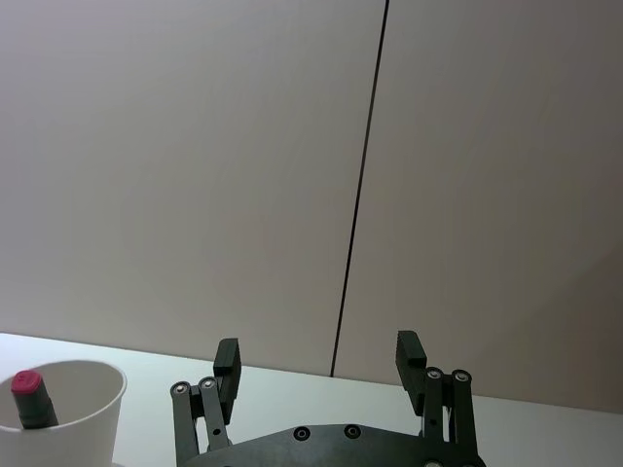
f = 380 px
### Depth check: which is nearer the camera, the red-capped pen located at (28, 399) or point (67, 245)? Answer in JSON.
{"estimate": "red-capped pen located at (28, 399)"}

### Is point (245, 345) nearer the camera than point (318, 23), or is it the reverse? Answer in JSON.
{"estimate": "point (318, 23)"}

### Give the 3D distance separating the red-capped pen located at (28, 399) and point (401, 357). Give it in centimetres. Answer in JSON.
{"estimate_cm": 22}

### how far is point (318, 23) from point (67, 245) in real life
Give it in centimetres. Answer in JSON.
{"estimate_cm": 44}

### How far off is point (245, 345) from point (106, 166)? Give it in centimetres. Answer in JSON.
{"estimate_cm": 31}

### distance from camera to point (70, 88)? Give it in centimetres. Answer in JSON.
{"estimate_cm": 48}

### What's the range from the camera to point (106, 166)? Give it in centimetres. Answer in JSON.
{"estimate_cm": 50}

### How far is point (401, 357) from where the picture was taken? Give it in centimetres. Answer in JSON.
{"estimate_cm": 15}

